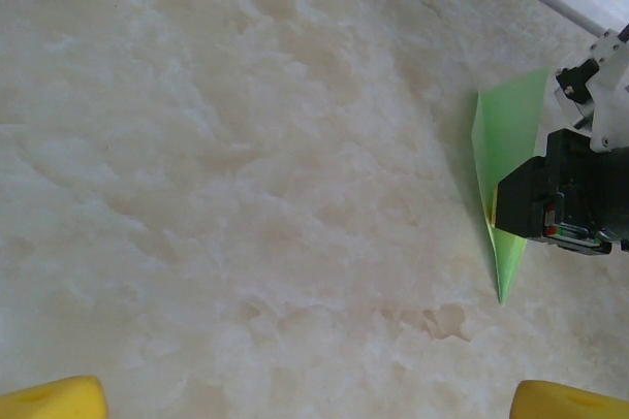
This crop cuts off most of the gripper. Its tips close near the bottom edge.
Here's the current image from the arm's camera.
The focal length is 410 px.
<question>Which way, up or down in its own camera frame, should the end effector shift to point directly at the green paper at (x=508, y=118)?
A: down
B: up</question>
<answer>B: up</answer>
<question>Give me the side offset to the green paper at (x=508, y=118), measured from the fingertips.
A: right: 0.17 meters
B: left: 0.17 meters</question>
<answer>A: right: 0.17 meters</answer>
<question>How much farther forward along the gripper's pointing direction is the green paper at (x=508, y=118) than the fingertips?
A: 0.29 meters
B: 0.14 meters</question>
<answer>A: 0.29 meters</answer>
